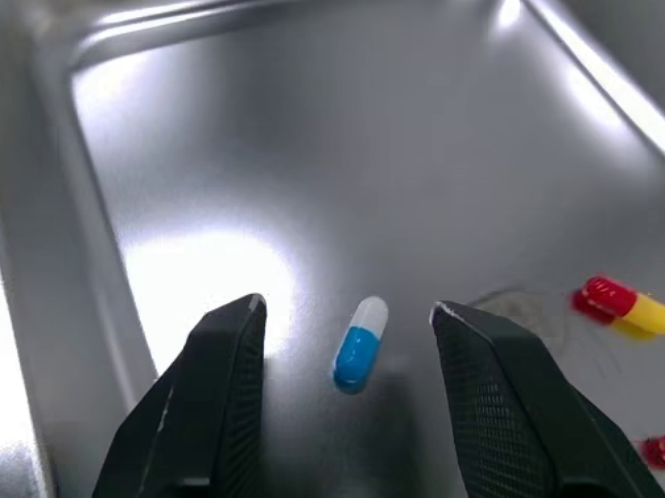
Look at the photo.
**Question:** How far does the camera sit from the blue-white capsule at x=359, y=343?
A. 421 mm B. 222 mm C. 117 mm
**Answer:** C.

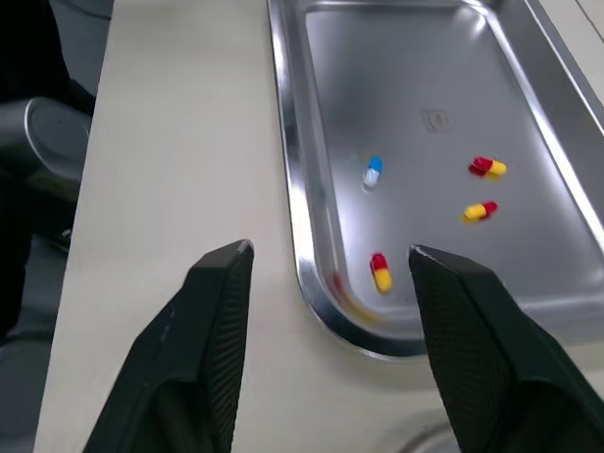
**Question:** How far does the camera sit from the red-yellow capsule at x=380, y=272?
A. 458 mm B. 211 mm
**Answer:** B.

